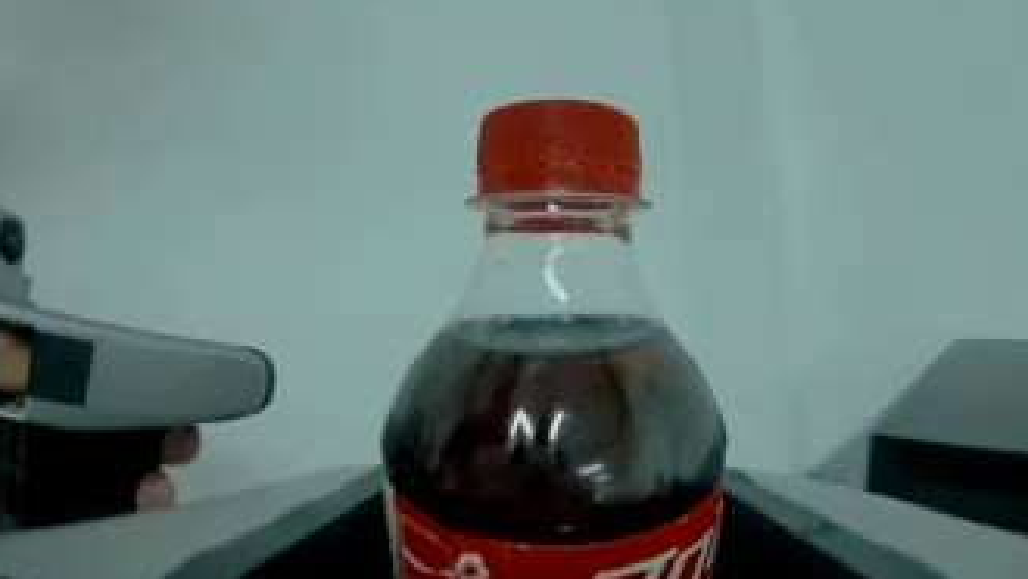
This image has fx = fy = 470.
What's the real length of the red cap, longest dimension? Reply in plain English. It comes to about 2.5 cm.
